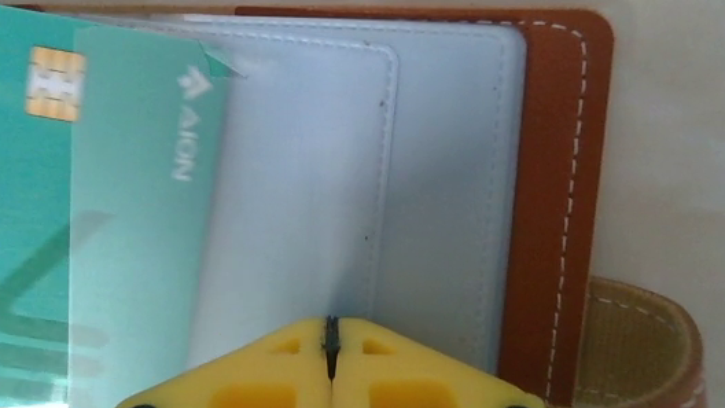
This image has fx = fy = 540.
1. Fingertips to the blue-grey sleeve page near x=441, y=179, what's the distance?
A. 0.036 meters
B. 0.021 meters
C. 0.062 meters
A. 0.036 meters
